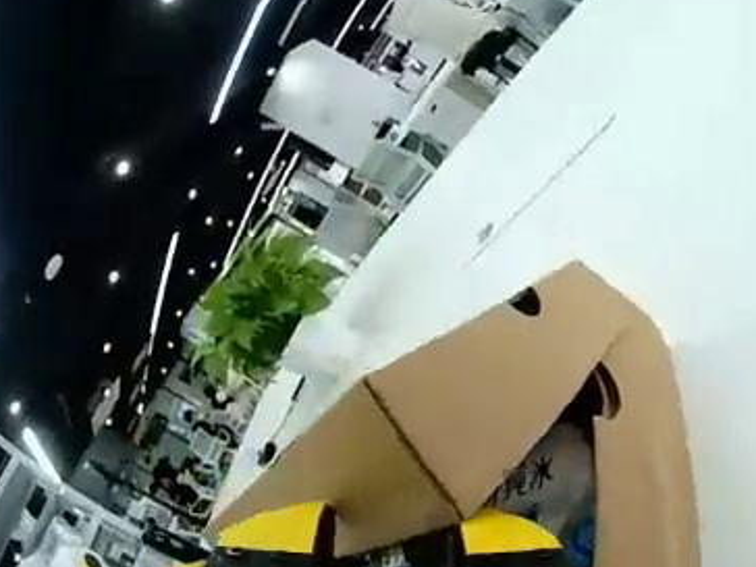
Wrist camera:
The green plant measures 18.8cm across.
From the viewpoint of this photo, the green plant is 84.8cm away.
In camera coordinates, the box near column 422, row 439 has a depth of 9.9cm.
